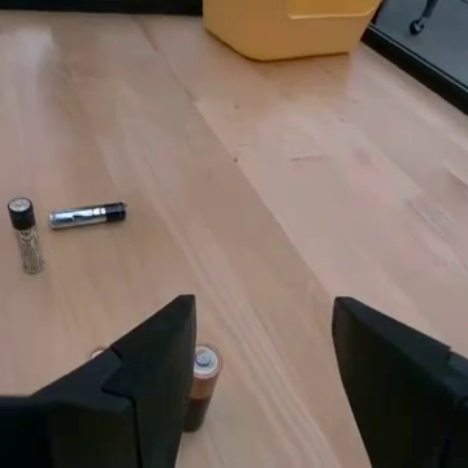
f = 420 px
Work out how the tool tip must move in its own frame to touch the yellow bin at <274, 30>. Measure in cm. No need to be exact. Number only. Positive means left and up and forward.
[-4, 10, 38]
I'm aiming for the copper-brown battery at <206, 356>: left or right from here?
left
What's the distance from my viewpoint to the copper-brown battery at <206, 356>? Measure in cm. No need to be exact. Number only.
14
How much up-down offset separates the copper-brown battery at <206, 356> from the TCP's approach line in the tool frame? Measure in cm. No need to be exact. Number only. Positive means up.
-3
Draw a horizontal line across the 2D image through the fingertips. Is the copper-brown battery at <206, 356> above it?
no
